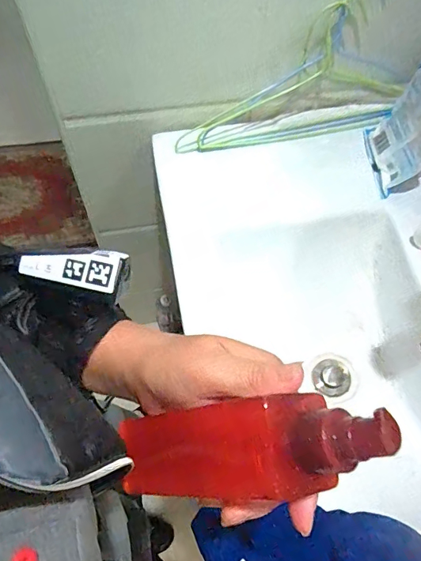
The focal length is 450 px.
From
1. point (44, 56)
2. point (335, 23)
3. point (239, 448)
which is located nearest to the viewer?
point (239, 448)

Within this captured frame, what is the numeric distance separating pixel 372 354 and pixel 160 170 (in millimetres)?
461

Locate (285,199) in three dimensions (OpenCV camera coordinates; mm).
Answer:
(127, -137, 786)

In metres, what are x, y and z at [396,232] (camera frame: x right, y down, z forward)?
(0.286, -0.072, 0.711)

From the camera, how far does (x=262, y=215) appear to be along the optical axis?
0.77m

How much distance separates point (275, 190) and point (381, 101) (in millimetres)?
218

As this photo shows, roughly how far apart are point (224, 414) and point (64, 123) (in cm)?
62.0

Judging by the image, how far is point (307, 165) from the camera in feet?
2.52

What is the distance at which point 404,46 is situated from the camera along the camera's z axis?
69.3 centimetres

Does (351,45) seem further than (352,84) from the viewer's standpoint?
No

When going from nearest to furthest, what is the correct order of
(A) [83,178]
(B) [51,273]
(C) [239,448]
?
1. (C) [239,448]
2. (B) [51,273]
3. (A) [83,178]

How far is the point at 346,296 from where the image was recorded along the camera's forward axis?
2.532ft

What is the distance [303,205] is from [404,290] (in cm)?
21.8

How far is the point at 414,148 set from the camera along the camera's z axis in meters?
0.69

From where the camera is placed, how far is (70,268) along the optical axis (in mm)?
277

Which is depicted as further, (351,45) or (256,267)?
(256,267)

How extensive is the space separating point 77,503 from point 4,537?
4.0 cm

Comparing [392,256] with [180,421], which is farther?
[392,256]

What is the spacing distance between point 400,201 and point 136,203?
0.48m

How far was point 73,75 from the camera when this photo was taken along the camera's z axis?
0.74m

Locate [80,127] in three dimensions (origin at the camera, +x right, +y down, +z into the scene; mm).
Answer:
(-201, -235, 709)

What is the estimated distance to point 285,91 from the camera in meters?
0.70

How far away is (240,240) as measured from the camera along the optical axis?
30.79 inches
